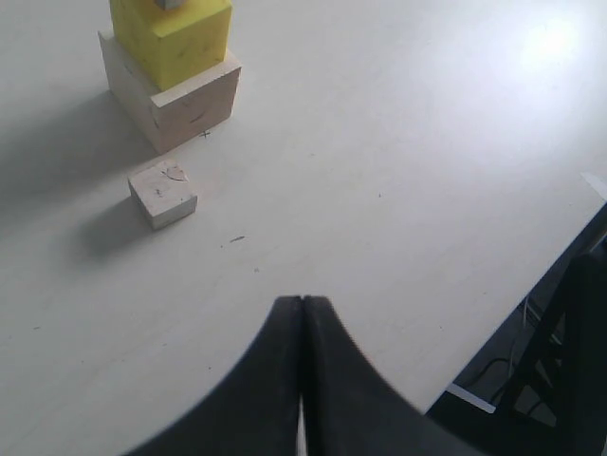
What is the distance between the camera and the spot at (53, 118)? Answer: ~0.407 meters.
What is the distance between the camera and the spot at (511, 298)? Answer: ~0.461 meters.
What is the distance between the camera and the spot at (47, 358)? Answer: ~0.344 meters.
What is the distance between the camera and the spot at (203, 229)? Answer: ~0.406 meters.
What is the distance between the camera and the spot at (47, 74)? Answer: ~0.420 meters.
What is the distance between the camera and the spot at (28, 228)? Answer: ~0.371 meters.
From the camera, how far is the spot at (388, 54)? Answer: ~0.532 meters.
